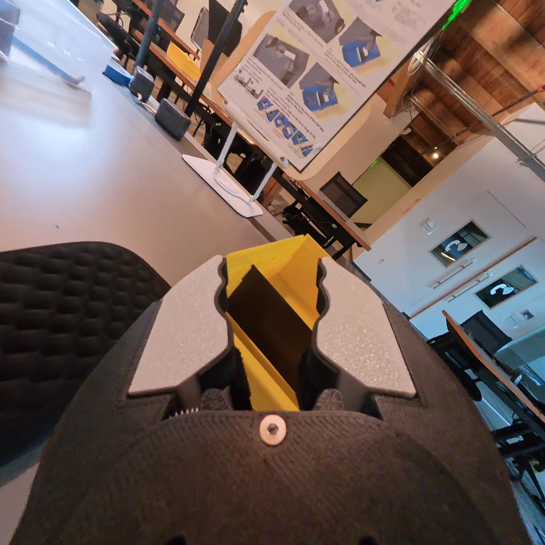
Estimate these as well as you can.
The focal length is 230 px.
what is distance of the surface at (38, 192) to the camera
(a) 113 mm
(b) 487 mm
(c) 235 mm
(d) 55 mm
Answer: c
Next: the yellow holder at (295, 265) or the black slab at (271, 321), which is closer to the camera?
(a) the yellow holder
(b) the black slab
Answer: b
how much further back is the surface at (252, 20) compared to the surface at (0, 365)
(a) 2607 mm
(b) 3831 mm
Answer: b
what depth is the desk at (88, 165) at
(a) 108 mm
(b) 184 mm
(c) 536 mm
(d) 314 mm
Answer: d
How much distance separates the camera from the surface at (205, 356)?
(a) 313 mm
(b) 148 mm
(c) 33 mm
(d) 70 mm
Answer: d
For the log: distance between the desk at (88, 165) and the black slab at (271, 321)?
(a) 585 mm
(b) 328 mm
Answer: b
